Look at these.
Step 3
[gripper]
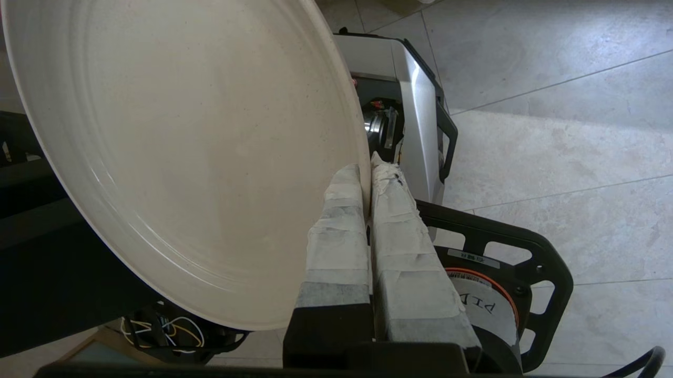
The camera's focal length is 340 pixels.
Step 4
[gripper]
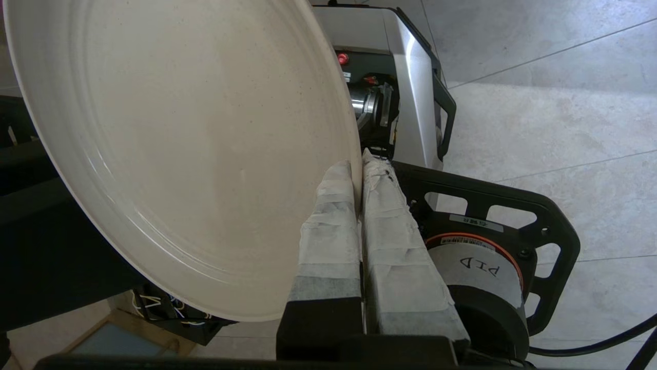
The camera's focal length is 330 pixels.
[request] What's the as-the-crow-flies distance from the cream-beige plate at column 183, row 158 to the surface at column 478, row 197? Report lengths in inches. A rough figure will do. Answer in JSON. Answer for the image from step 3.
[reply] {"result_in": 44}
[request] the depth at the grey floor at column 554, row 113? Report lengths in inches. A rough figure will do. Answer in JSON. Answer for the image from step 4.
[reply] {"result_in": 37}
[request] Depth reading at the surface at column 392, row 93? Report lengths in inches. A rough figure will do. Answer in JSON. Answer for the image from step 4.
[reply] {"result_in": 34}
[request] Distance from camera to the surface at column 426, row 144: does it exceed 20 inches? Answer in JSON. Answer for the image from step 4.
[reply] {"result": true}
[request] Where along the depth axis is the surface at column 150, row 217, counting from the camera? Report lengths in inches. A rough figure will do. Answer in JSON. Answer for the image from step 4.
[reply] {"result_in": 9}
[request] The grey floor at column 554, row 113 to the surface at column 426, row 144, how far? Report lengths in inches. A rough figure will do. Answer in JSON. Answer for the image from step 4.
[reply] {"result_in": 16}
